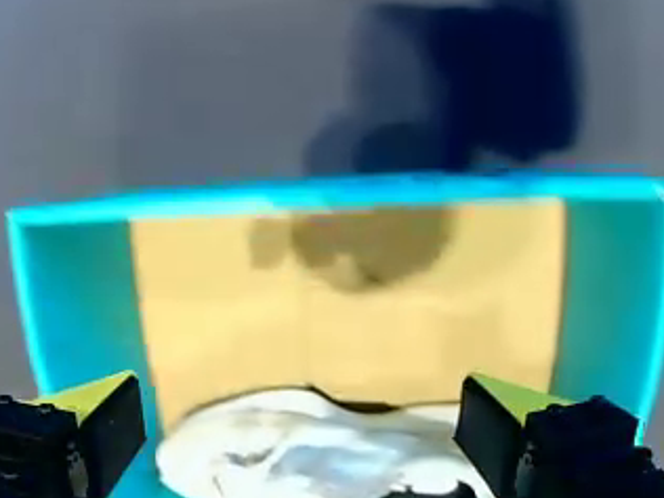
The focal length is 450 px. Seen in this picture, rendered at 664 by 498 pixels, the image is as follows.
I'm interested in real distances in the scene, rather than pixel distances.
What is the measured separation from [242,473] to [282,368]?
0.318ft

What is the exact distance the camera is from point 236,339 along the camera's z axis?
1.179ft

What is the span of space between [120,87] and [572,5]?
1.284 feet

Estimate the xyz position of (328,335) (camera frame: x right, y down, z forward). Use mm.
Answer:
(-2, 69, 351)

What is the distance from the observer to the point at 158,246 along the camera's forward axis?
35.1cm

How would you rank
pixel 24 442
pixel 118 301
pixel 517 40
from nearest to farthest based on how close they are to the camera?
pixel 24 442, pixel 517 40, pixel 118 301

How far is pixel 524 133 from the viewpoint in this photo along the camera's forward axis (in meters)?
0.312

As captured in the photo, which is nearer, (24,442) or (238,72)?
(24,442)

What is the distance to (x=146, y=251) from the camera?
35.2 cm

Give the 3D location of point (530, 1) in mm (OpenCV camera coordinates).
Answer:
(163, -193, 290)

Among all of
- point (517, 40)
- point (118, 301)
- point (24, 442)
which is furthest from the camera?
point (118, 301)

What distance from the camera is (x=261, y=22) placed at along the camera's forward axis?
0.314 metres

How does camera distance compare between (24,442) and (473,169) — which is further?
(473,169)

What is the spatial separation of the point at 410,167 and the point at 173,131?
0.629ft

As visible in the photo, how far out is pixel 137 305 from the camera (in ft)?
1.173

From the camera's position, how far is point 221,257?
1.141ft

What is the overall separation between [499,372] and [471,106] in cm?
21.5

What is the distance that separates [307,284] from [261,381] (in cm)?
9.6

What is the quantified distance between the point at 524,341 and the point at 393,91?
22.5 centimetres

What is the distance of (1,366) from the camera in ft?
1.332

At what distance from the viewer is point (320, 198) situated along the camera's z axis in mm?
193

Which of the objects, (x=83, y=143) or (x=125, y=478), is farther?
(x=83, y=143)

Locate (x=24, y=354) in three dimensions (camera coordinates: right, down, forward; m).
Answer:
(-0.336, 0.125, 0.397)
